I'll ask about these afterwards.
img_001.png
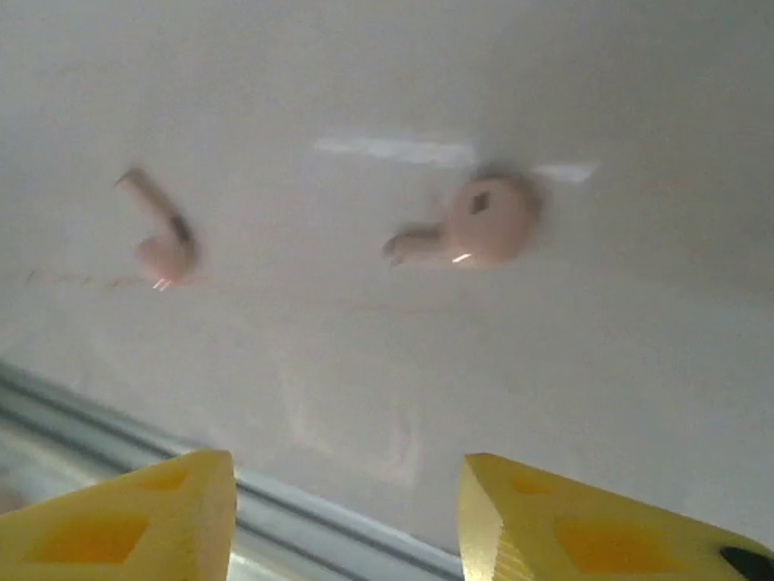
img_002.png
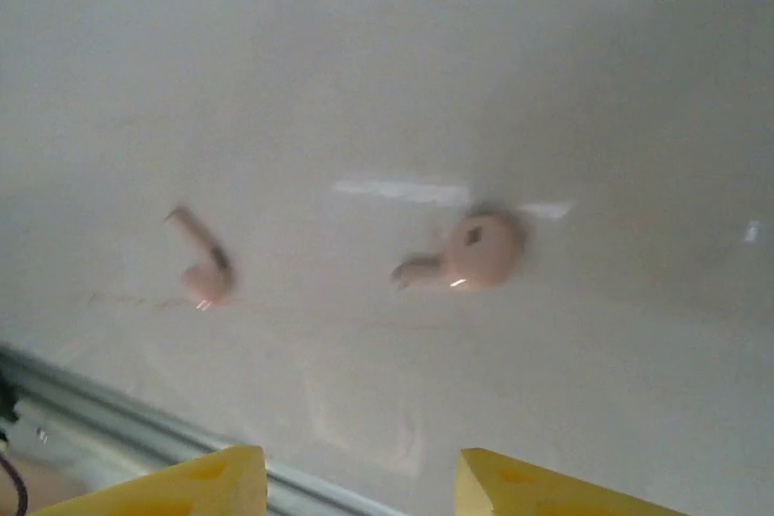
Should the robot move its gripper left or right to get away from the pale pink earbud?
Right
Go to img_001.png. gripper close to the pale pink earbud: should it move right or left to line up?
Left
